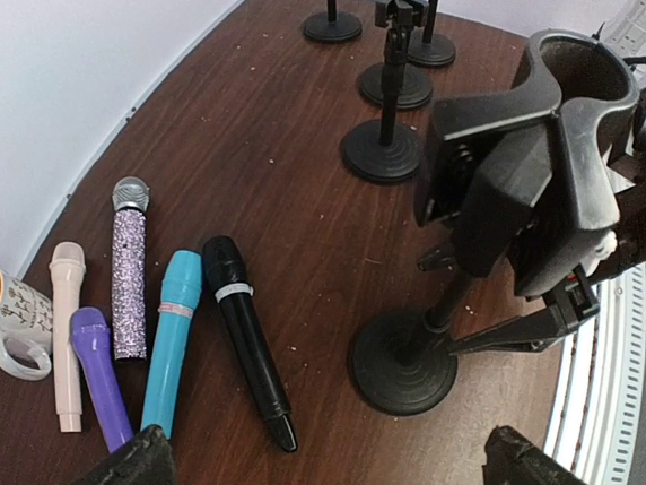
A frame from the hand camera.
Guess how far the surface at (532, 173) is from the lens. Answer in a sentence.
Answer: From the lens, the surface at (532, 173) is about 8.0 cm away.
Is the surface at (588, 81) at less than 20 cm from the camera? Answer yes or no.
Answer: Yes
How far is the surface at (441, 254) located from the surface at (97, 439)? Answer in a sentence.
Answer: In the real scene, the surface at (441, 254) and the surface at (97, 439) are separated by 40.5 cm, point to point.
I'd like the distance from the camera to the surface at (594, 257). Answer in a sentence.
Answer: Relative to the camera, the surface at (594, 257) sits at a depth of 19.5 cm.
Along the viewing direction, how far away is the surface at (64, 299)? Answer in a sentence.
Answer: The range from the camera to the surface at (64, 299) is 38.2 cm.
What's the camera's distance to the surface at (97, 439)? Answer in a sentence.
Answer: In camera coordinates, the surface at (97, 439) has a depth of 33.6 cm.
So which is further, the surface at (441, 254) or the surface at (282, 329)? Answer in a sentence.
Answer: When the surface at (441, 254) and the surface at (282, 329) are compared by camera distance, the farther is the surface at (282, 329).
